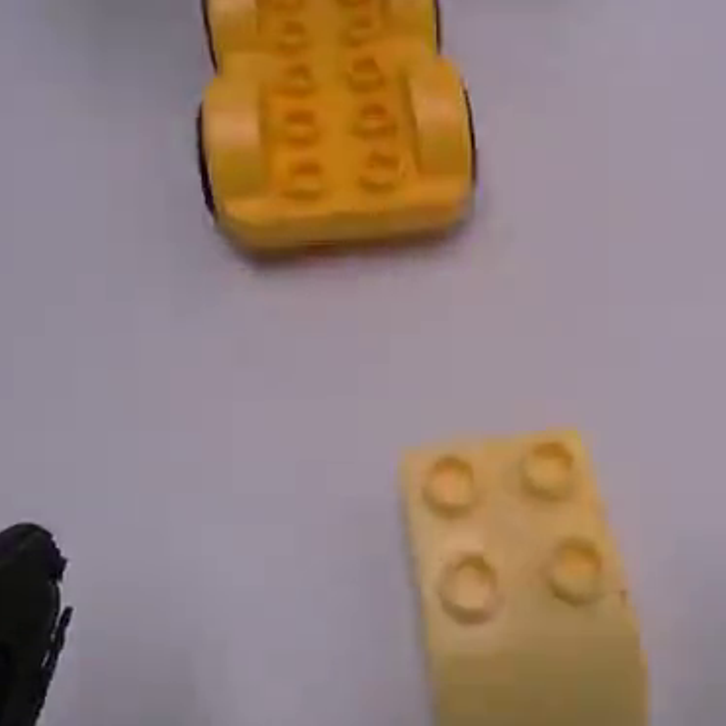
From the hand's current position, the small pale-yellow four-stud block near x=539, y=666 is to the right.
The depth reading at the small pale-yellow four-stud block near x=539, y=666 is 110 mm.
